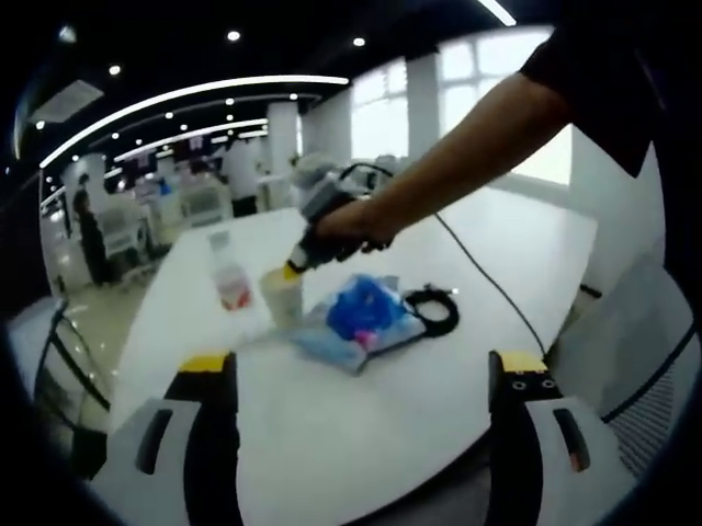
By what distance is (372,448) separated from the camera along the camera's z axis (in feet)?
0.586

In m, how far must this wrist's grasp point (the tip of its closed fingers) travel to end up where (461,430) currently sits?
0.189

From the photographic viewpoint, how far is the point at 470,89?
6.826ft

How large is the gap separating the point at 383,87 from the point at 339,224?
426.2cm

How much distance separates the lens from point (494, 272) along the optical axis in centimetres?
49.9

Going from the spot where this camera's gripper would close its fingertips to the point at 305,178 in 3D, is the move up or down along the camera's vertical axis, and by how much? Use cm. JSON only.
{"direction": "up", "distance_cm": 15.0}

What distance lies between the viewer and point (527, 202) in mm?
1380

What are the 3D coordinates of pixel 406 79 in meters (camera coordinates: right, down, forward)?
(0.701, -2.766, 2.805)

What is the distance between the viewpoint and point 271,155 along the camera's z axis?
507.7cm

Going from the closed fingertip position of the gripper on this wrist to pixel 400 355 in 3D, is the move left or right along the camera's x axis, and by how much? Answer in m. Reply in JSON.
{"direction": "right", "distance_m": 0.058}

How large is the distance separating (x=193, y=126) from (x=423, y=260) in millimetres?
6778

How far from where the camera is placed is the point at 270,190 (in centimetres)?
296.9

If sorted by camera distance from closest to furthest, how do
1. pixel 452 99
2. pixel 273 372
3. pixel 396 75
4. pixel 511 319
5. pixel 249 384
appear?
pixel 249 384 < pixel 273 372 < pixel 511 319 < pixel 452 99 < pixel 396 75

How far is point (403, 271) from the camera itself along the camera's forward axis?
1.722 ft

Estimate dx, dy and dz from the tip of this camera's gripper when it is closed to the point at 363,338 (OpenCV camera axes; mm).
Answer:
(6, 60, 182)

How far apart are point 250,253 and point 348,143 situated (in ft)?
15.517

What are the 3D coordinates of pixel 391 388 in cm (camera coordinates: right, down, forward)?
(3.6, 16.1, 25.2)

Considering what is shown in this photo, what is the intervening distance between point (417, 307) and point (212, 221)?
2.483 meters

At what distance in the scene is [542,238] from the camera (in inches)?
27.76

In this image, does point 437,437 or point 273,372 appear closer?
point 437,437

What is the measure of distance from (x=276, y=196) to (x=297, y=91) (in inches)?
135.12

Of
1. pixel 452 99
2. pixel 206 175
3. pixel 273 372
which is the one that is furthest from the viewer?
pixel 452 99

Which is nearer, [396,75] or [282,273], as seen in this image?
[282,273]

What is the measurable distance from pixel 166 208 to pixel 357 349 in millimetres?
5288

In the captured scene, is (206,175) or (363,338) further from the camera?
(206,175)

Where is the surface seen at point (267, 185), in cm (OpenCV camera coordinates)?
(-129.7, -98.5, 292.6)

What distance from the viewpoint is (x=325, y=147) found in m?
5.413
